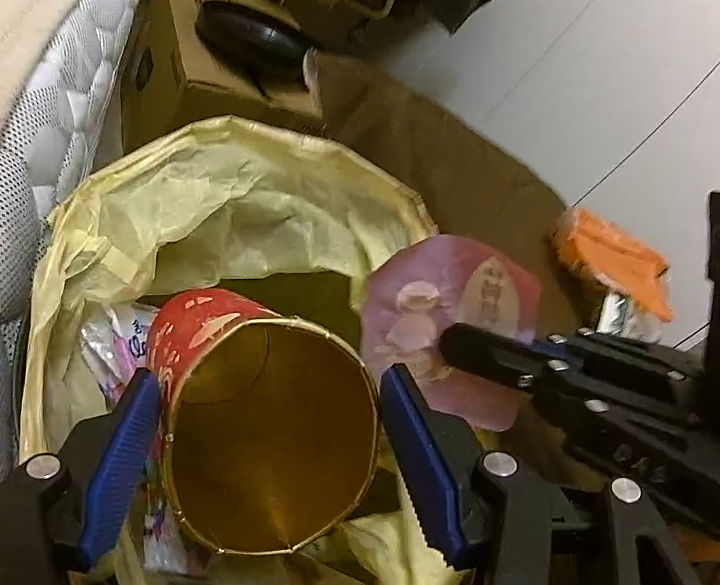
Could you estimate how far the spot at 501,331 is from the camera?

The depth is 177 millimetres.

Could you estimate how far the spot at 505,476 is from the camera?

The depth is 77 millimetres.

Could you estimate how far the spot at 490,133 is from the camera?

The depth is 1141 millimetres.

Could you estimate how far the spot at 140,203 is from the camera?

The depth is 168 millimetres.

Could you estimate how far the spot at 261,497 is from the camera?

The depth is 138 millimetres.

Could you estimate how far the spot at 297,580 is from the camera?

The depth is 151 millimetres.

